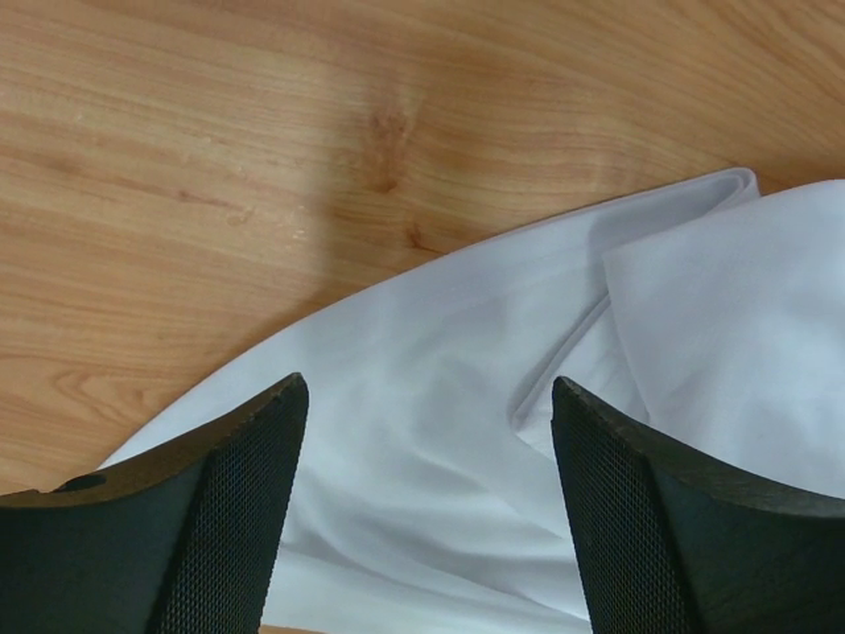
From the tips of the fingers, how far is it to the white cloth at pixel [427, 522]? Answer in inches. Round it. I'd put it at 4 in.
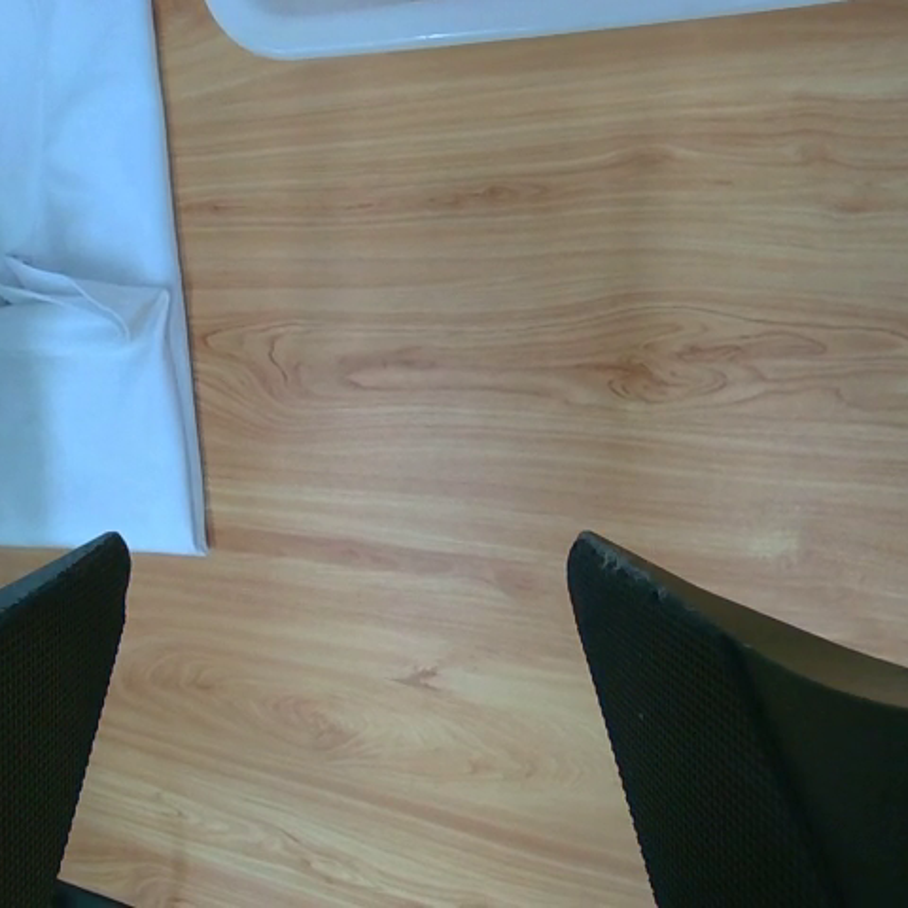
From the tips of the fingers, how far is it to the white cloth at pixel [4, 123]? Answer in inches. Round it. I'd put it at 15 in.
